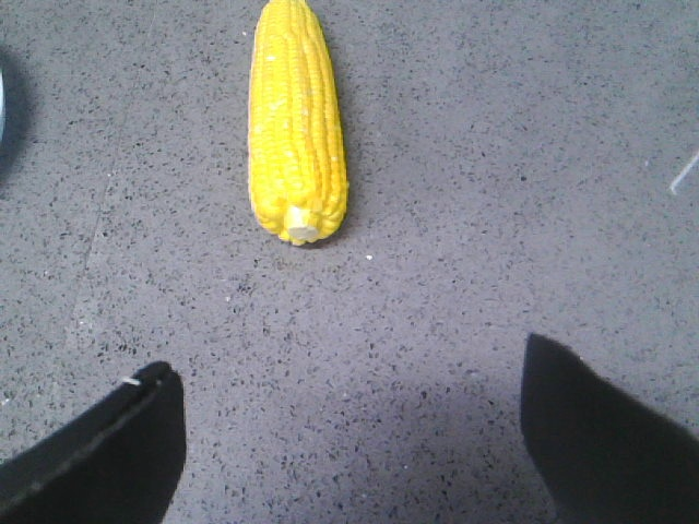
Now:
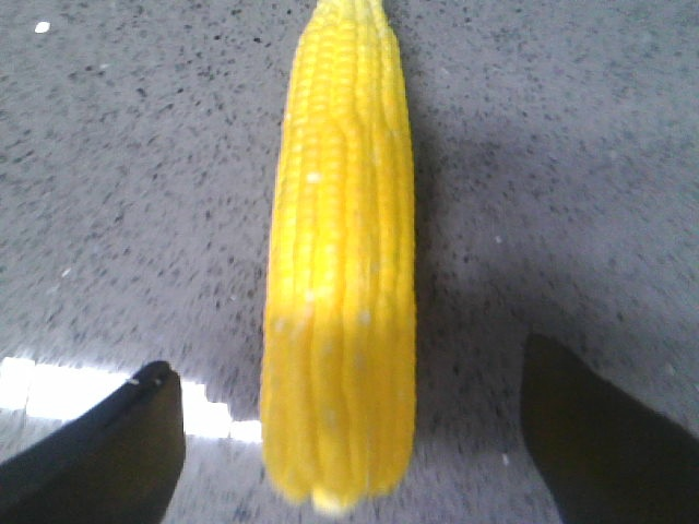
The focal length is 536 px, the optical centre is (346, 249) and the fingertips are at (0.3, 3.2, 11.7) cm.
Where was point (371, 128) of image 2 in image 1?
[301, 36]
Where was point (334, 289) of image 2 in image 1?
[286, 101]
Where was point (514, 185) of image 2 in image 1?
[403, 94]
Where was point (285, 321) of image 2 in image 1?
[259, 125]
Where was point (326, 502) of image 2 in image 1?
[293, 217]
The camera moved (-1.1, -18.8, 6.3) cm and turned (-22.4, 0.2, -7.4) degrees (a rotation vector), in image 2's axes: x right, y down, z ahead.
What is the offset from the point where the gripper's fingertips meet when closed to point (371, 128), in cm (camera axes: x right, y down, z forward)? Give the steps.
Same point in image 1: (301, 36)
Lens distortion: small
With the camera's turn undone = (301, 36) rotated by (22.4, -0.2, 7.4) degrees = (338, -276)
Parallax in y = -276 - 128 = -404 px
Pixels from centre = -276 - 249 = -525 px
Depth = (focal length * move down - pixels from centre * move ahead) / parallax = (536 * (-18.8) - (-525) * 6.3) / (-404) = (-10076.8 - (-3307.5)) / (-404) = -6769.3 / (-404) = 16.8 cm
Right of the camera = (x - centre x) * depth / focal length = (371 - 346) * 16.8 / 536 = 0.8 cm
Down from the camera = (y - centre y) * depth / focal length = (128 - 249) * 16.8 / 536 = -3.8 cm
From the fingertips = (right, down, depth) - fingertips = (0.8, -3.8, 16.8) - (0.3, 3.2, 11.7) = (0.5, -7.0, 5.1) cm
Between the fingers? no
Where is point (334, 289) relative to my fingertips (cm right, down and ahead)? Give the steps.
Same point in image 1: (286, 101)
Lens distortion: small
With the camera's turn undone = (286, 101) rotated by (22.4, -0.2, 7.4) degrees = (310, -176)
Parallax in y = -176 - 289 = -465 px
Pixels from centre = -176 - 249 = -425 px
Depth = (focal length * move down - pixels from centre * move ahead) / parallax = (536 * (-18.8) - (-425) * 6.3) / (-465) = (-10076.8 - (-2677.5)) / (-465) = -7399.3 / (-465) = 15.9 cm
Right of the camera = (x - centre x) * depth / focal length = (334 - 346) * 15.9 / 536 = -0.4 cm
Down from the camera = (y - centre y) * depth / focal length = (289 - 249) * 15.9 / 536 = 1.2 cm
From the fingertips = (right, down, depth) - fingertips = (-0.4, 1.2, 15.9) - (0.3, 3.2, 11.7) = (-0.7, -2.0, 4.2) cm
Between the fingers? no
